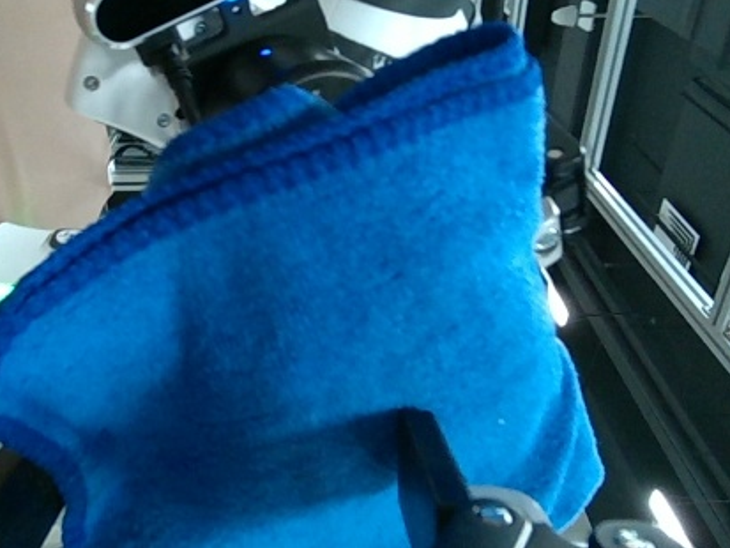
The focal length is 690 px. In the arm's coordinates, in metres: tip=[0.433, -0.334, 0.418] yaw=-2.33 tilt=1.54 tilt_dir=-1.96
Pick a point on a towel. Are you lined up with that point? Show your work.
Towel: pixel (319, 269)
Spot straight below the gripper: (232, 461)
Offset right in the picture ≈ -0.044 m, ignoring height (the point only appears right of the landing spot because of the viewpoint)
Offset up in the picture ≈ 0.039 m
Picture right, in the arm's axes = (cos(yaw), sin(yaw)) = (cos(-2.33), sin(-2.33)) = (-0.688, -0.725)
Picture up, in the arm's axes = (-sin(yaw), cos(yaw)) = (0.725, -0.688)
Move = offset right × picture right + offset up × picture up = -0.044 × (-0.688, -0.725) + 0.039 × (0.725, -0.688) = (0.059, 0.005) m
Target = tip + move = (0.433, -0.334) + (0.059, 0.005) = (0.492, -0.329) m
Distance to move = √(0.059² + 0.005²) = 0.059 m
Lined up (within 0.02 m)? 0.059 ≥ 0.02, so no
